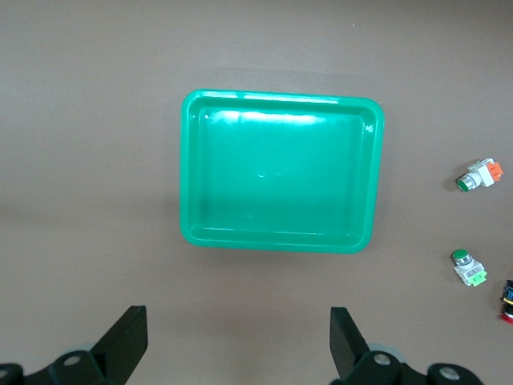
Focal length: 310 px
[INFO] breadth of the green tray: 33 cm
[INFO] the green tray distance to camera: 55 cm
